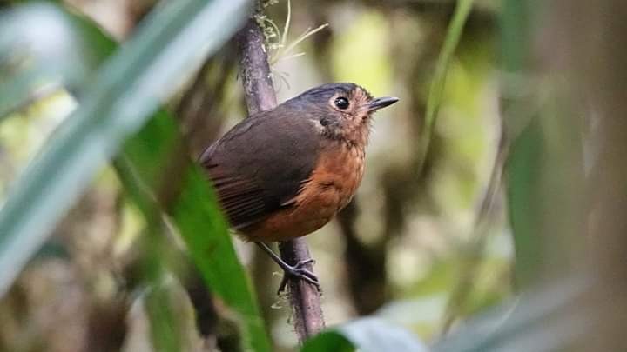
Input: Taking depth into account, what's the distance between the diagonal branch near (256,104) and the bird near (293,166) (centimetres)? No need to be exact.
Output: About 4cm.
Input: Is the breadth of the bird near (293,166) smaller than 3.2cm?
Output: No.
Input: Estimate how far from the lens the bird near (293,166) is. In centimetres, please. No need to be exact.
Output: About 75cm.
